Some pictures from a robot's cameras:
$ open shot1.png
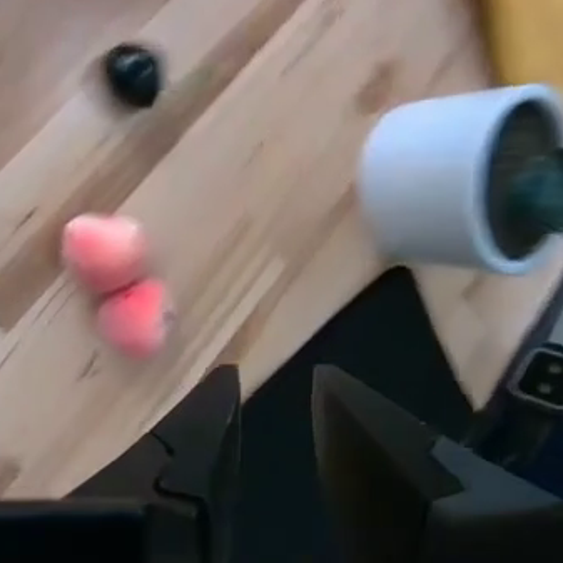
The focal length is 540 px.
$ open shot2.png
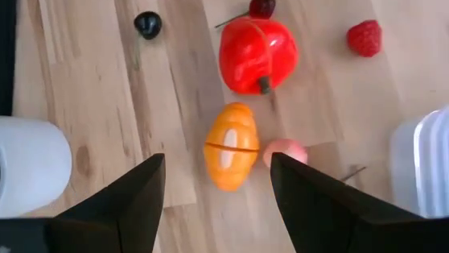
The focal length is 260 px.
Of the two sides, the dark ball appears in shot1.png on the left.
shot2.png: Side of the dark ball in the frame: left.
